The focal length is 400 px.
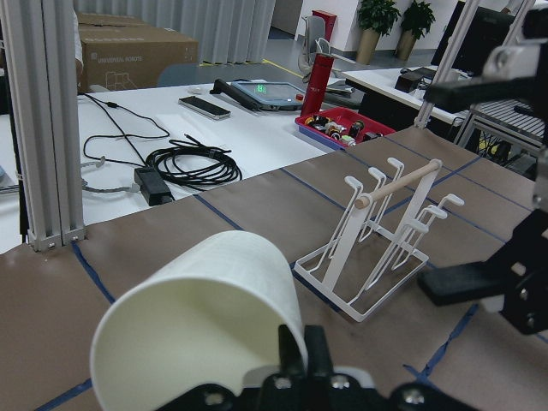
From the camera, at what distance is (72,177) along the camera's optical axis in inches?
20.00

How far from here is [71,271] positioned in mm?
522

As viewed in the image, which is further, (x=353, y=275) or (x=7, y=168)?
(x=7, y=168)

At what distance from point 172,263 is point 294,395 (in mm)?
75

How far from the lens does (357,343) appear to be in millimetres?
530

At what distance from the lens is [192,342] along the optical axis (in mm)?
196

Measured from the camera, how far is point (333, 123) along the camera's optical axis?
1.312 meters

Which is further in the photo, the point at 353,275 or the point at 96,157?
the point at 96,157

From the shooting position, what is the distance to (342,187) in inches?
35.00

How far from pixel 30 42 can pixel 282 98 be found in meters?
1.126

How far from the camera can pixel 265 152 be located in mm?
1131

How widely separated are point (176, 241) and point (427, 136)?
101.6 cm

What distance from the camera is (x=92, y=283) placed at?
514 millimetres

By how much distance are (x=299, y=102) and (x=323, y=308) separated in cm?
103.9

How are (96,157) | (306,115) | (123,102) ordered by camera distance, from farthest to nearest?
(306,115) > (123,102) > (96,157)

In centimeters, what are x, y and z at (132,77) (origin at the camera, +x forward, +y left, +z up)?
(283.6, 102.7, 92.7)

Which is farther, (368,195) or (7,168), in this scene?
(7,168)

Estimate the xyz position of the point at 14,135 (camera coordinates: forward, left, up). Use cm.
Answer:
(46.1, 30.4, 8.3)

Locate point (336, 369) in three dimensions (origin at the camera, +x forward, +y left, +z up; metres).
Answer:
(0.137, -0.021, -0.056)

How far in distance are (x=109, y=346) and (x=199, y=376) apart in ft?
0.168

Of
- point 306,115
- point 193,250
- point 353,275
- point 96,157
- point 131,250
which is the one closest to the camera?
point 193,250

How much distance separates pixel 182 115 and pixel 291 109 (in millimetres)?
413

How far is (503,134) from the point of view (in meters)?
1.679
